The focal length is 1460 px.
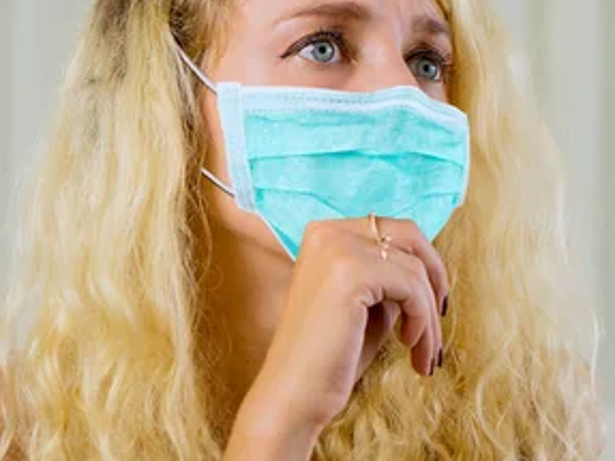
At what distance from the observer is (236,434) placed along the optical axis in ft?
4.15

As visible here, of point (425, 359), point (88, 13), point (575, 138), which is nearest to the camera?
point (425, 359)

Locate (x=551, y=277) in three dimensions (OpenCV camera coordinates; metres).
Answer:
(0.27, 0.05, 1.61)

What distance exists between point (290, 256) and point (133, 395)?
0.20m

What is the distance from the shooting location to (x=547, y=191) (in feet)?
5.37

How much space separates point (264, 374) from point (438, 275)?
0.18 m

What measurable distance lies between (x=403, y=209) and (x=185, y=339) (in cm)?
25

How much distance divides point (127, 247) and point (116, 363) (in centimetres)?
11

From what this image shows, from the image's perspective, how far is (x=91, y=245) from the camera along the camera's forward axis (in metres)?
1.46

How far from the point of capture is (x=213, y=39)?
142 centimetres

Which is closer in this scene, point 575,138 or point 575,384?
point 575,384

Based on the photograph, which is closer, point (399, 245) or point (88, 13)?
point (399, 245)

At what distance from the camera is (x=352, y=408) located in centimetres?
154

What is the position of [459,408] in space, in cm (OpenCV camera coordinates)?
(16, 19, 153)

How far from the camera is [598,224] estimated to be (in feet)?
8.16

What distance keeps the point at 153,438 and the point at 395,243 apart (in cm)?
32

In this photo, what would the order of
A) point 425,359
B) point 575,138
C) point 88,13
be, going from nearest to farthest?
1. point 425,359
2. point 88,13
3. point 575,138

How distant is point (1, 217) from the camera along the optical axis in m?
2.41

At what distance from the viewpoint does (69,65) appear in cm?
153

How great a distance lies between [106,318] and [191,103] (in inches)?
8.9

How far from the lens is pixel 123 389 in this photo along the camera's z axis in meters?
1.42

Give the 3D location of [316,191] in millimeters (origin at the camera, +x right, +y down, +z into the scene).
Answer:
(8, -36, 1370)
